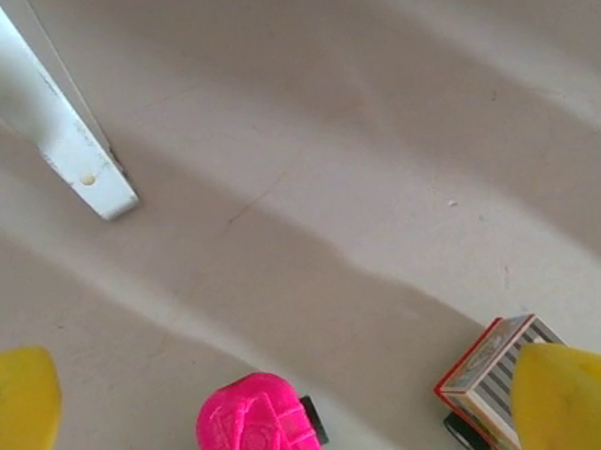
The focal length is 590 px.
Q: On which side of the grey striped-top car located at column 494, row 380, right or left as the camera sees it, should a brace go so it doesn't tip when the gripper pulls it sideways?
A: left
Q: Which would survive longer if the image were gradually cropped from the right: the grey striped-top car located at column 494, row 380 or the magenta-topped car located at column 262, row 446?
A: the magenta-topped car
